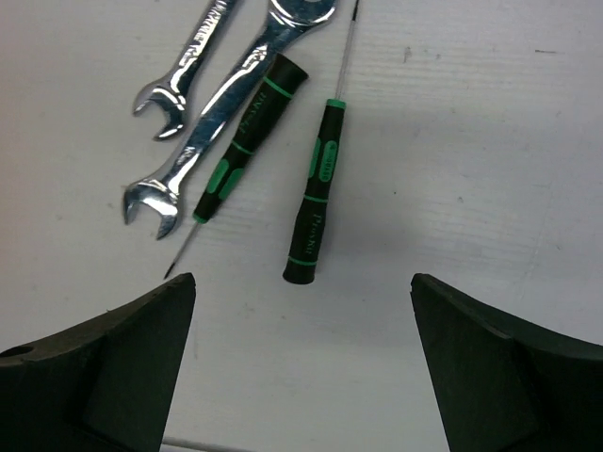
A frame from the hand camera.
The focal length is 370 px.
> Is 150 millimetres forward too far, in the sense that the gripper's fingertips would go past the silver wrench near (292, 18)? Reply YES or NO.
YES.
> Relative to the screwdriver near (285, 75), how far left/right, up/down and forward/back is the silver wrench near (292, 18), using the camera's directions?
Right by 3 millimetres, then up by 29 millimetres, then forward by 3 millimetres.
